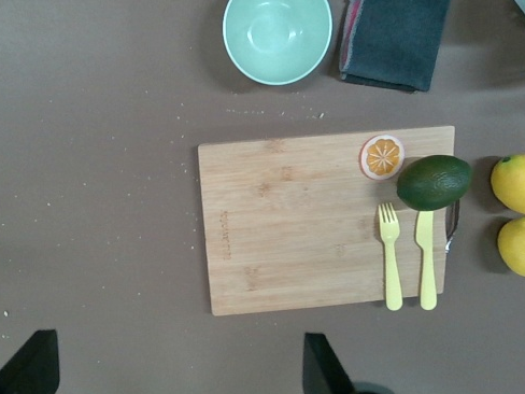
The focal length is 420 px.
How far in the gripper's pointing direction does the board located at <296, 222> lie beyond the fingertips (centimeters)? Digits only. 38.2
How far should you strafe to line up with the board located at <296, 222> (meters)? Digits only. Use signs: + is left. -0.125
